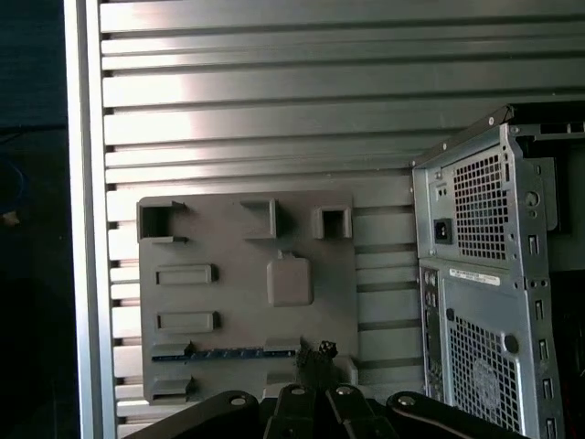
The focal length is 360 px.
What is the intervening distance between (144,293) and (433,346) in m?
0.286

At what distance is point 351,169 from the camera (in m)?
0.378

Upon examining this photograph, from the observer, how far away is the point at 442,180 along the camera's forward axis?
335 mm

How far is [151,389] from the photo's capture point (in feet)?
1.115

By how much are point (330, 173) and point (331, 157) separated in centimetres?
1.6

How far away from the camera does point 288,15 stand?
1.252 ft

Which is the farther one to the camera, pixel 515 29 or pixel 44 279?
pixel 44 279

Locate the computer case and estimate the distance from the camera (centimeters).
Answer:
(484, 293), 24.8 centimeters

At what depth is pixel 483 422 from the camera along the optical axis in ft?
0.323

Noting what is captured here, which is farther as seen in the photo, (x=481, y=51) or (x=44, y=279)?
(x=44, y=279)

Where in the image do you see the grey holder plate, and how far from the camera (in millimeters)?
[229, 306], 364 millimeters

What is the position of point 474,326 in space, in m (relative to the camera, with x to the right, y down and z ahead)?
(0.134, 0.075, 0.263)

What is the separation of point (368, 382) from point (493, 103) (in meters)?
0.323

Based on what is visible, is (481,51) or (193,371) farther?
(481,51)

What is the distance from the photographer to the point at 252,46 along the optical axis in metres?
0.380

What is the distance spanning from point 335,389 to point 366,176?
286 millimetres

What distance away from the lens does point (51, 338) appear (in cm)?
116.5

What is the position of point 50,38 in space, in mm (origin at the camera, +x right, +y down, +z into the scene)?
(-812, -627, 1210)

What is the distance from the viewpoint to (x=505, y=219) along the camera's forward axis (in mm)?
242
